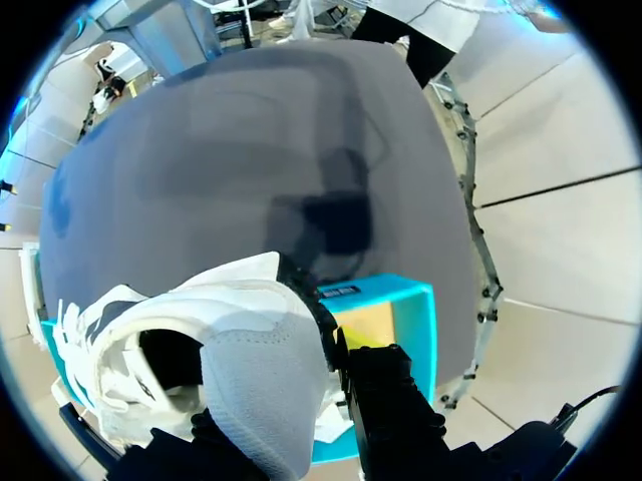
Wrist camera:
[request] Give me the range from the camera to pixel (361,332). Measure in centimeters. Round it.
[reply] 37 cm
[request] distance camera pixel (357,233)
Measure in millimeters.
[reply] 380 mm
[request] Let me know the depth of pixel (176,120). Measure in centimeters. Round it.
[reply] 35 cm
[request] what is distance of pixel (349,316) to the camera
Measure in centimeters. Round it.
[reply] 37 cm
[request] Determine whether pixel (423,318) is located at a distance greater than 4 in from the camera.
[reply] yes
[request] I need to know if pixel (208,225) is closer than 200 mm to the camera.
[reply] no
